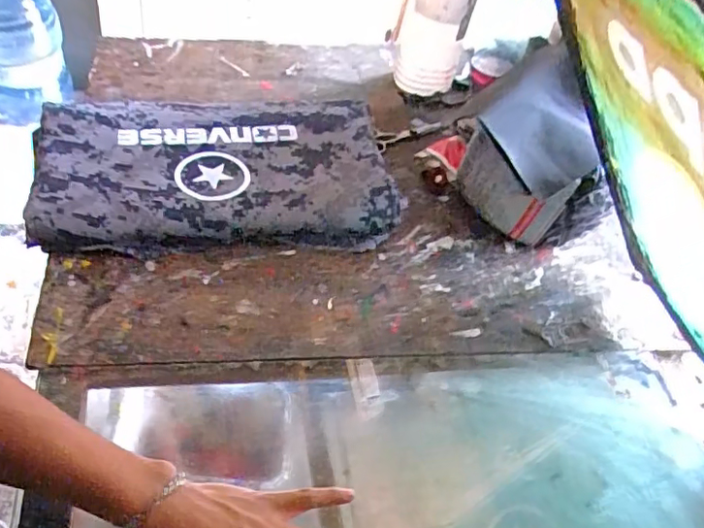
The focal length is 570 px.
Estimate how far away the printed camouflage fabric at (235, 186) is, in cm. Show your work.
Edges: (28, 193), (400, 193)
Actual span ≈ 40.9 cm
Span in the image = 400 − 28 = 372 px
Distance = focal length × actual span ÷ span in the image = 570 × 40.9 ÷ 372 = 62.7 cm
